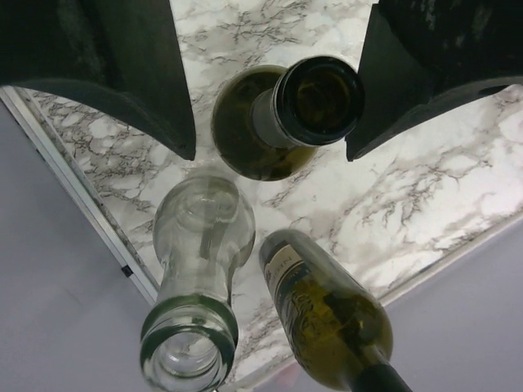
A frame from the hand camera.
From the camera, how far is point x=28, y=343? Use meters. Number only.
0.230
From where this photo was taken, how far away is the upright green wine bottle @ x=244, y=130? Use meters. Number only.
0.190
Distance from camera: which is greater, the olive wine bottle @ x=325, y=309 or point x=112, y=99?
olive wine bottle @ x=325, y=309
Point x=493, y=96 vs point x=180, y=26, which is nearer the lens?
point x=180, y=26
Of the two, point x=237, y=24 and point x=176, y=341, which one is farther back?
point x=237, y=24
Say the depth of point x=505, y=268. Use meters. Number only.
0.401
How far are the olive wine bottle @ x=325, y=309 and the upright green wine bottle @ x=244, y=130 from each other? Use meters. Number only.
0.134
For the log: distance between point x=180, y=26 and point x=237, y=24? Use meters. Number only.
0.064
